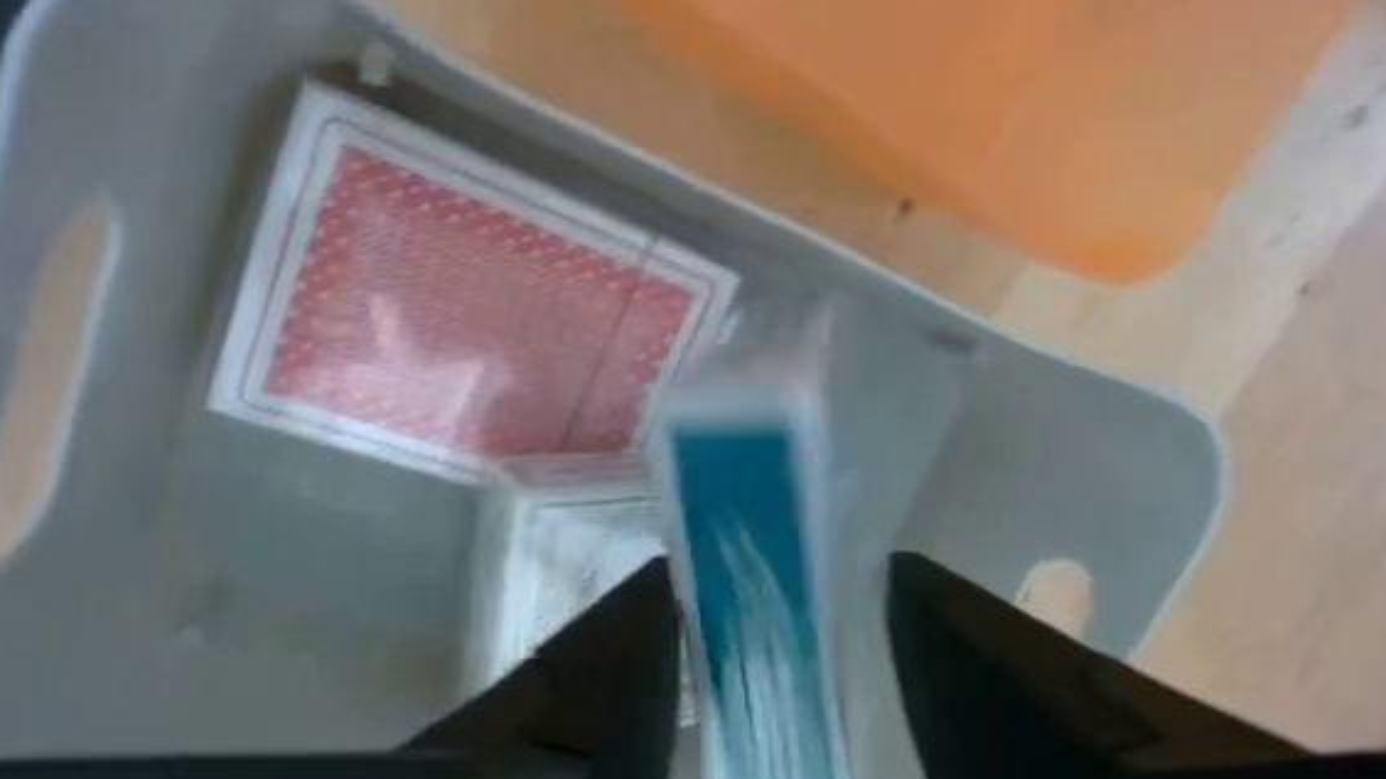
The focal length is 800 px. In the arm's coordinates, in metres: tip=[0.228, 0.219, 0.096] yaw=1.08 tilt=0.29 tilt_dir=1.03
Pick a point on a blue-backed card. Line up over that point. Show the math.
Blue-backed card: pixel (763, 640)
Going straight down, the gripper lands at: (780, 579)
Offset right in the picture: about -0.007 m
Offset up in the picture: about 0.000 m
Picture right, in the arm's axes = (cos(yaw), sin(yaw)) = (cos(1.08), sin(1.08)) = (0.471, 0.882)
Picture up, in the arm's axes = (-sin(yaw), cos(yaw)) = (-0.882, 0.471)
Move = offset right * picture right + offset up * picture up = -0.007 * (0.471, 0.882) + 0.000 * (-0.882, 0.471) = (-0.003, -0.006) m
Target = tip + move = (0.228, 0.219) + (-0.003, -0.006) = (0.225, 0.213) m
Distance to move = sqrt((-0.003)^2 + (-0.006)^2) = 0.007 m
Lined up before the move (within 0.02 m)? 0.007 < 0.02, so yes
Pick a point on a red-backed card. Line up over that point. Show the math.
Red-backed card: pixel (468, 313)
Going straight down, the gripper lands at: (780, 579)
Offset right in the picture: about -0.037 m
Offset up in the picture: about 0.024 m
Picture right, in the arm's axes = (cos(yaw), sin(yaw)) = (cos(1.08), sin(1.08)) = (0.471, 0.882)
Picture up, in the arm's axes = (-sin(yaw), cos(yaw)) = (-0.882, 0.471)
Move = offset right * picture right + offset up * picture up = -0.037 * (0.471, 0.882) + 0.024 * (-0.882, 0.471) = (-0.039, -0.021) m
Target = tip + move = (0.228, 0.219) + (-0.039, -0.021) = (0.189, 0.198) m
Distance to move = sqrt((-0.039)^2 + (-0.021)^2) = 0.044 m
Lined up before the move (within 0.02 m)? 0.044 >= 0.02, so no
